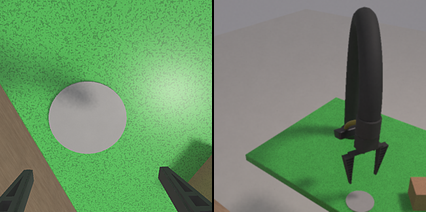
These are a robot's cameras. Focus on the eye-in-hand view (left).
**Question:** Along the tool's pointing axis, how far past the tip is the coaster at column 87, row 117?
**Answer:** about 0.090 meters

